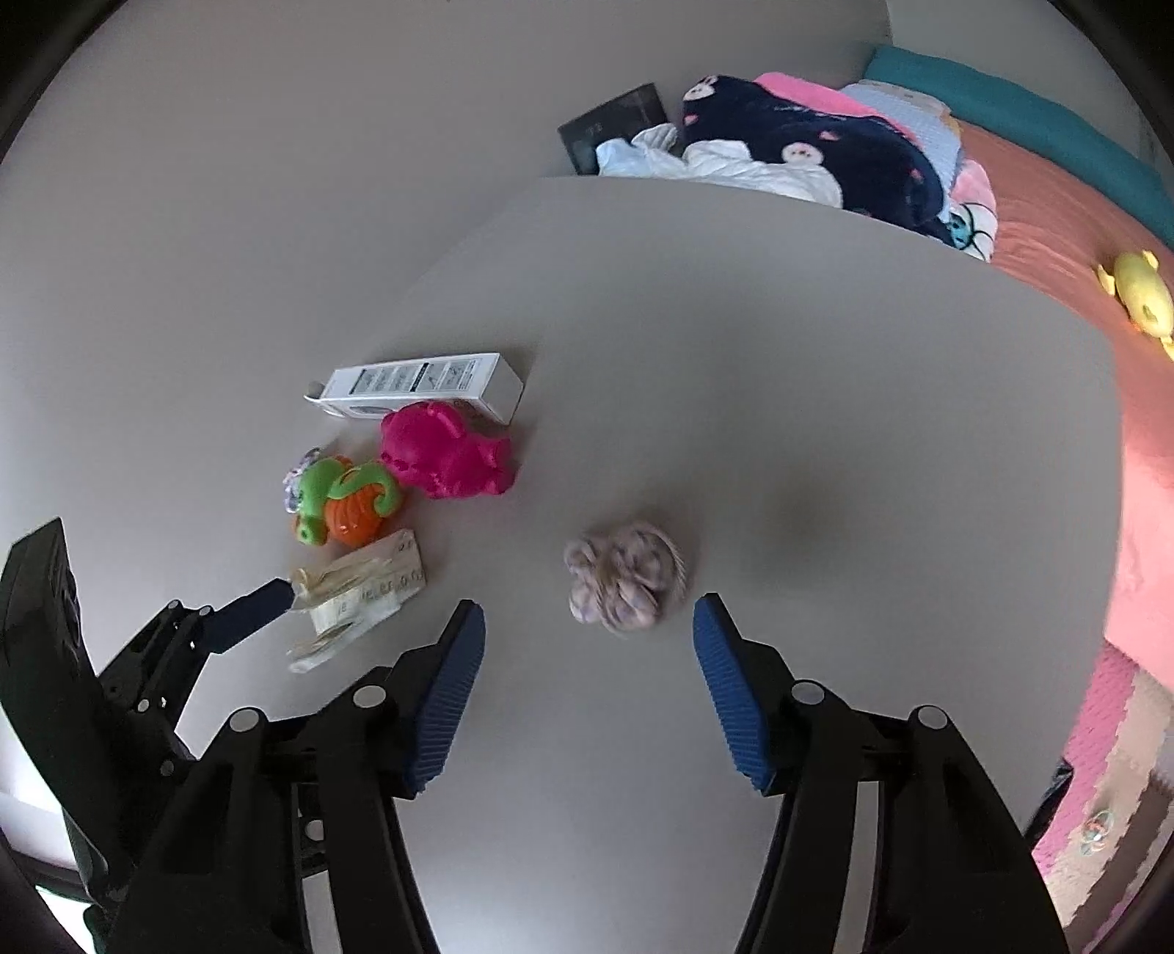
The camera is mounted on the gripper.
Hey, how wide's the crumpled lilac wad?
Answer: It measures about 4.3 cm.
